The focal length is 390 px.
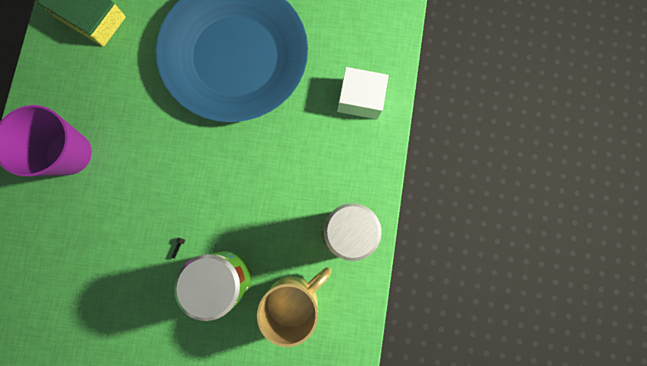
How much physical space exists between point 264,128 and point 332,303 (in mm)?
272

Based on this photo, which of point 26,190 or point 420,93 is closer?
point 26,190

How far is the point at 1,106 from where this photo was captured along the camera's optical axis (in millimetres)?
739

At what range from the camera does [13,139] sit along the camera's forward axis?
1.674 ft

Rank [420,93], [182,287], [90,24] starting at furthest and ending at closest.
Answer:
[420,93], [90,24], [182,287]

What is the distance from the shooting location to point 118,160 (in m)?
0.57

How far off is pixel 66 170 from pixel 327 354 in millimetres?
434

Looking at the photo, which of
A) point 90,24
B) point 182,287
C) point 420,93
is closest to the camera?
point 182,287

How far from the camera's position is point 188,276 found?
0.44m

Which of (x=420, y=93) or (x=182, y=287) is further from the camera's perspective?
(x=420, y=93)

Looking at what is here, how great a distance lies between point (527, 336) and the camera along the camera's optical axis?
119.3 centimetres

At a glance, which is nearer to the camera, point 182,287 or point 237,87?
point 182,287

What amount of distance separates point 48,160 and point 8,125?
7.5 cm

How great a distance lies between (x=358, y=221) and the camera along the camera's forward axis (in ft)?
1.46

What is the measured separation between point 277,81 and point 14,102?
0.39 meters

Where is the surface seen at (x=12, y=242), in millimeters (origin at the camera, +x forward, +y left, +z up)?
(548, 436, -84)

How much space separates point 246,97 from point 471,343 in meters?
1.03

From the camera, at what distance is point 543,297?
1.21 metres

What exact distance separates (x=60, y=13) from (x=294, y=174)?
1.315 ft

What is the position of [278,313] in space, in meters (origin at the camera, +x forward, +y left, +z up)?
(0.542, 0.062, -0.182)

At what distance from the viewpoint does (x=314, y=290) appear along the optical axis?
475 millimetres

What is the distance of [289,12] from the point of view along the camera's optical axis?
0.58 metres

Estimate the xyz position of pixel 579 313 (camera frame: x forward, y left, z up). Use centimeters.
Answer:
(120.7, -79.2, -40.5)
